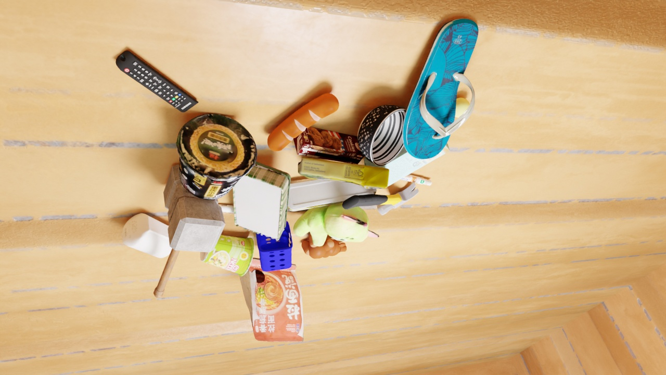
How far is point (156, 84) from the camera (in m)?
0.762
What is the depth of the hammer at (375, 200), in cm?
107.9
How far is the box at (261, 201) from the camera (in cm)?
102.6
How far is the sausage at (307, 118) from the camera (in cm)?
89.2
